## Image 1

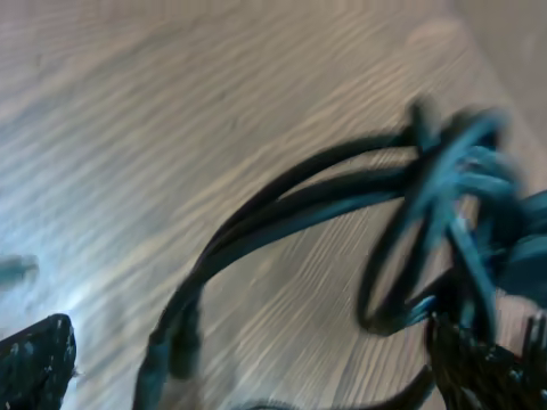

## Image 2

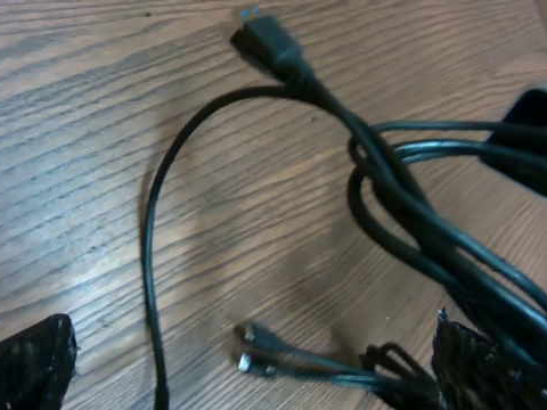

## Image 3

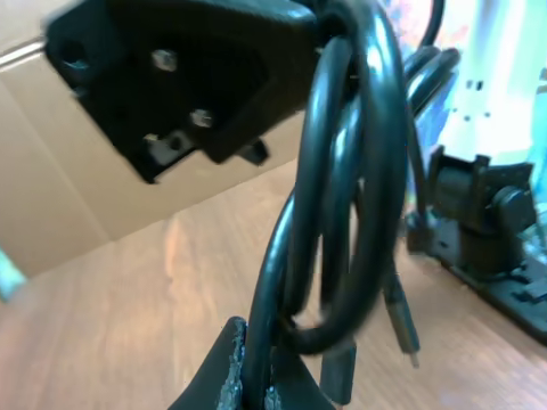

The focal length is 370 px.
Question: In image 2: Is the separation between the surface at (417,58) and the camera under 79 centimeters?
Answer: Yes

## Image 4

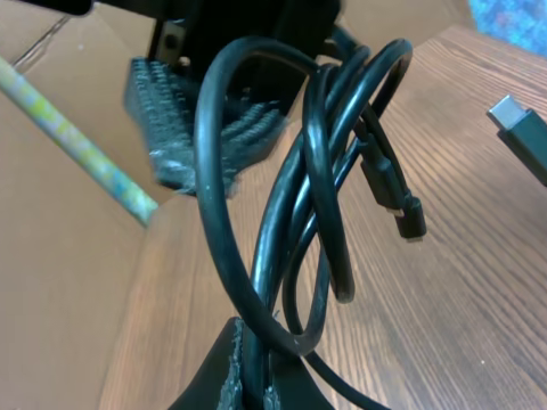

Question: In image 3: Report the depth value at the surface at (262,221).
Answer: 72.1 centimeters

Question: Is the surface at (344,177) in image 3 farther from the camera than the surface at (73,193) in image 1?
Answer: No

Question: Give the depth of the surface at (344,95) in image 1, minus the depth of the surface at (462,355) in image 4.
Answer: 6.1 centimeters

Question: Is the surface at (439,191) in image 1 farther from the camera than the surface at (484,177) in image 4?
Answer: No

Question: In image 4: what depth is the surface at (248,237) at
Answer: 63.5 centimeters

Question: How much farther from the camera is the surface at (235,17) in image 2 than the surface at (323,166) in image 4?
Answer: 19.1 centimeters

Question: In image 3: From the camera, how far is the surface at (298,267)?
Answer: 6.9 centimeters

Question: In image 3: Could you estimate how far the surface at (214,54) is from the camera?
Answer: 10.0 centimeters

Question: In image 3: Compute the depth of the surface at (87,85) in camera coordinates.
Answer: 12.3 centimeters

